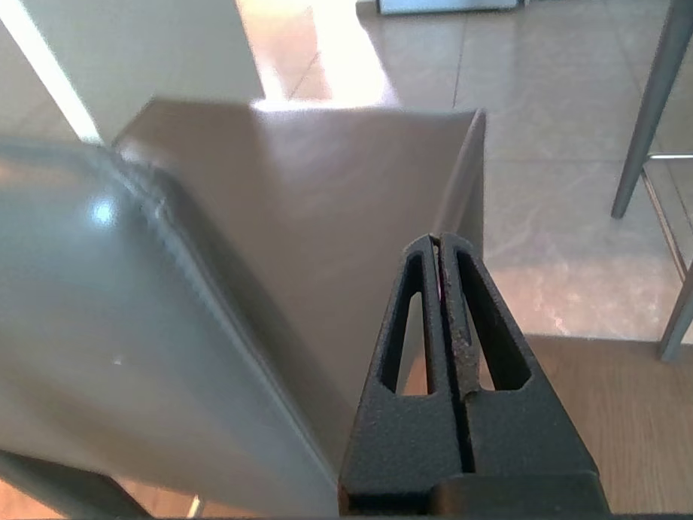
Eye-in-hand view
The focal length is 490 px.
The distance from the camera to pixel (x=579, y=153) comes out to 134.1 cm.
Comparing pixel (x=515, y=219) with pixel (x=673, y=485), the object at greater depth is pixel (x=515, y=219).
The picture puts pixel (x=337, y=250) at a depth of 38.7 cm.
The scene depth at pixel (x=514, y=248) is 113.1 cm.
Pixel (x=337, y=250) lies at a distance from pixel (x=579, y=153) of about 120.9 cm.
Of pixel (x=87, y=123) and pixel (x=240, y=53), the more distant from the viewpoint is pixel (x=240, y=53).
